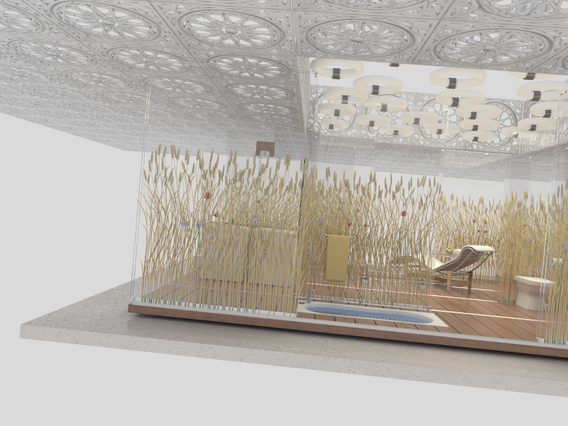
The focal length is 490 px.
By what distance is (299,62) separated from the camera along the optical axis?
19.6 ft

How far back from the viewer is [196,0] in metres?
4.03

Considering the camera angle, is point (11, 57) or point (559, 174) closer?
point (559, 174)

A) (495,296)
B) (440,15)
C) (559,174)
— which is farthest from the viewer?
(495,296)

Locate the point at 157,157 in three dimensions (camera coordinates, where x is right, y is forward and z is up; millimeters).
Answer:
(-1357, 5265, 591)

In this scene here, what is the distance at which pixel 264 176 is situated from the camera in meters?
5.20

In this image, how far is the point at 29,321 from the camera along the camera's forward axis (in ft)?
15.7

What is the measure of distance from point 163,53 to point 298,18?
208 cm

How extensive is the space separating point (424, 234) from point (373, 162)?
113 centimetres

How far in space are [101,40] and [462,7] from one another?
12.7 ft

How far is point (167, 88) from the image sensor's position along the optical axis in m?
5.25

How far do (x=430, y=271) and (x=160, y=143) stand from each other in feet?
12.1

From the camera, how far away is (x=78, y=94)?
8.60 m

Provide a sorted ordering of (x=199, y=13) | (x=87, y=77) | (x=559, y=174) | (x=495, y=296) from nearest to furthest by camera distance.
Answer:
(x=199, y=13), (x=559, y=174), (x=87, y=77), (x=495, y=296)

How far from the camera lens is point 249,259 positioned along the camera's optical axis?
5.21 metres

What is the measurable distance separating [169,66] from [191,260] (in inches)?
82.1

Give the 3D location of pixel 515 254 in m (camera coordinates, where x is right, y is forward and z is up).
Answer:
(3.52, 7.49, -0.63)

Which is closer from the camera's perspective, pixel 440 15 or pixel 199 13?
pixel 440 15

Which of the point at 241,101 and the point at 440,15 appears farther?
the point at 241,101

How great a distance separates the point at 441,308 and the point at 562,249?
6.28 feet

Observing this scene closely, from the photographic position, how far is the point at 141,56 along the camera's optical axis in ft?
19.2

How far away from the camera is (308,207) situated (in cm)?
642

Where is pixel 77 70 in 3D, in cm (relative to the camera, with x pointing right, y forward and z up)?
(-287, 683, 198)
